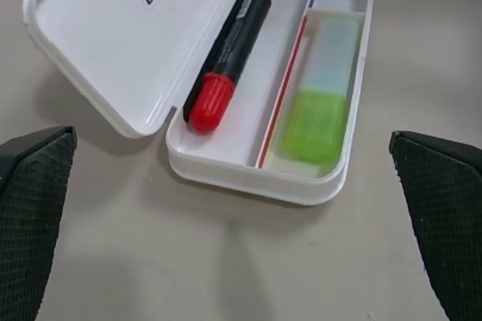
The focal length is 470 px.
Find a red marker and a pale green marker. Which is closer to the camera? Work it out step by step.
Red marker: at (220, 81), depth ≈ 25.1 cm
Pale green marker: at (313, 137), depth ≈ 22.4 cm
Depths: 22.4 < 25.1
Answer: pale green marker
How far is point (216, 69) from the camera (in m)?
0.259
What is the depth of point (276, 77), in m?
0.267
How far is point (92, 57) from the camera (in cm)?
20.8
